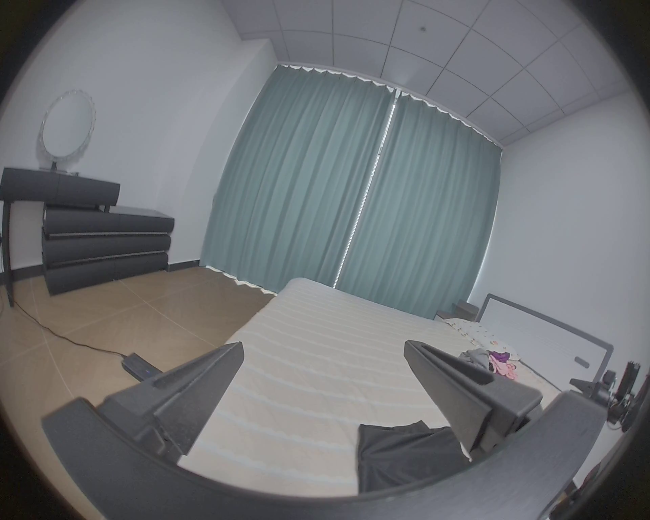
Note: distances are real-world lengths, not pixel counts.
line length the spot at (197, 255) to the spot at (416, 141):
2.89 m
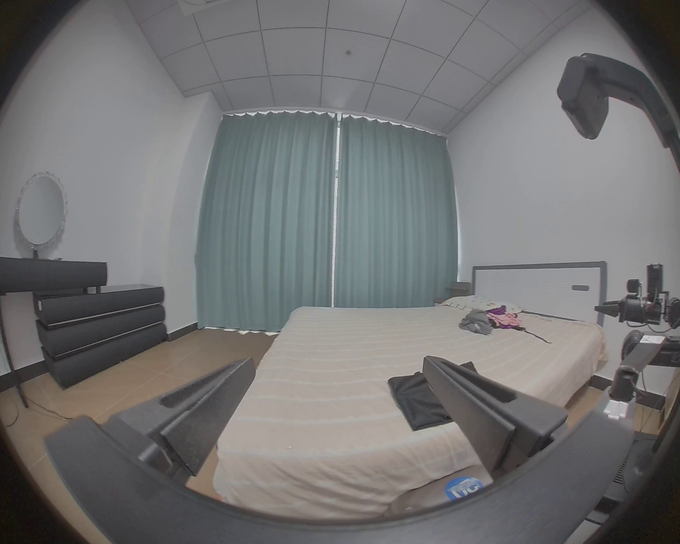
line length the spot at (498, 291) to the spot at (215, 290):
3.10 m
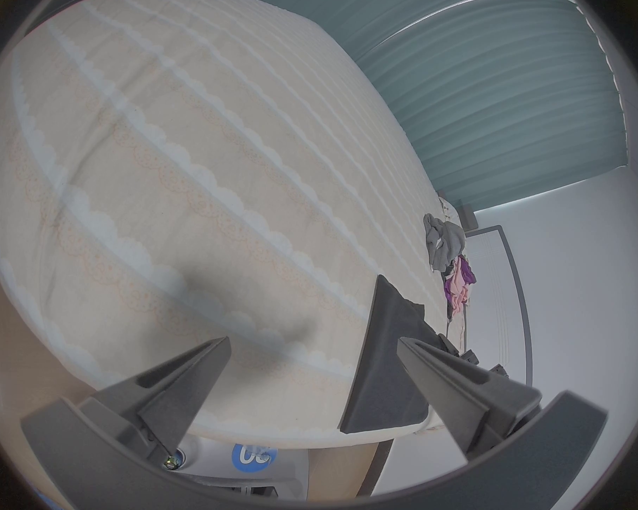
line length the spot at (301, 301) to the spot at (261, 400):
0.09 m
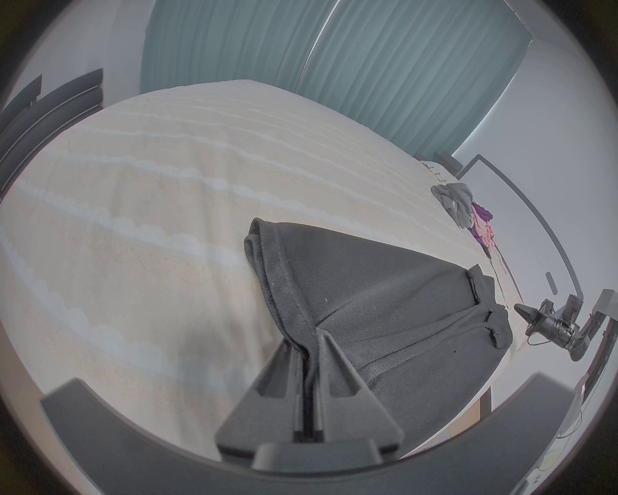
line length the spot at (175, 262) to the spot at (345, 107):
1.68 m
